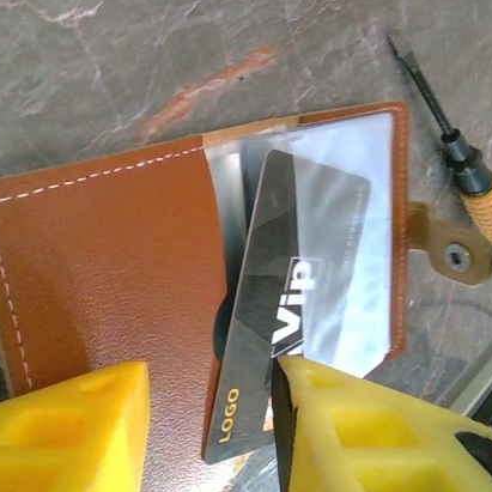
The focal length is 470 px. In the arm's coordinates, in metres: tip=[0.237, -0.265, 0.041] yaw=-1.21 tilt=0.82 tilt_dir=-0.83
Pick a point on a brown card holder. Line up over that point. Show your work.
Brown card holder: at (99, 251)
Going straight down, the gripper lands at: (156, 353)
Offset right in the image ≈ -0.014 m
Offset up in the image ≈ 0.026 m
Image right, in the arm's axes = (cos(yaw), sin(yaw)) = (cos(-1.21), sin(-1.21)) = (0.353, -0.936)
Image up, in the arm's axes = (-sin(yaw), cos(yaw)) = (0.936, 0.353)
Move = offset right * image right + offset up * image up = -0.014 * (0.353, -0.936) + 0.026 * (0.936, 0.353) = (0.019, 0.022) m
Goal = tip + move = (0.237, -0.265) + (0.019, 0.022) = (0.256, -0.243) m
Length of the move = sqrt(0.019^2 + 0.022^2) = 0.029 m
Lined up before the move (within 0.02 m)? 0.029 >= 0.02, so no
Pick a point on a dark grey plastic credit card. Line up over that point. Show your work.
Dark grey plastic credit card: at (310, 206)
Going straight down, the gripper lands at: (156, 353)
Offset right in the image ≈ 0.056 m
Offset up in the image ≈ 0.027 m
Image right, in the arm's axes = (cos(yaw), sin(yaw)) = (cos(-1.21), sin(-1.21)) = (0.353, -0.936)
Image up, in the arm's axes = (-sin(yaw), cos(yaw)) = (0.936, 0.353)
Move = offset right * image right + offset up * image up = 0.056 * (0.353, -0.936) + 0.027 * (0.936, 0.353) = (0.045, -0.043) m
Goal = tip + move = (0.237, -0.265) + (0.045, -0.043) = (0.282, -0.308) m
Length of the move = sqrt(0.045^2 + (-0.043)^2) = 0.062 m
Lined up before the move (within 0.02 m)? 0.062 >= 0.02, so no
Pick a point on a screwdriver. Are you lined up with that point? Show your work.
Screwdriver: at (491, 206)
Going straight down, the gripper lands at: (156, 353)
Offset right in the image ≈ 0.208 m
Offset up in the image ≈ 0.007 m
Image right, in the arm's axes = (cos(yaw), sin(yaw)) = (cos(-1.21), sin(-1.21)) = (0.353, -0.936)
Image up, in the arm's axes = (-sin(yaw), cos(yaw)) = (0.936, 0.353)
Move = offset right * image right + offset up * image up = 0.208 * (0.353, -0.936) + 0.007 * (0.936, 0.353) = (0.080, -0.192) m
Goal = tip + move = (0.237, -0.265) + (0.080, -0.192) = (0.317, -0.457) m
Length of the move = sqrt(0.080^2 + (-0.192)^2) = 0.208 m
Lined up (within 0.02 m)? 0.208 >= 0.02, so no
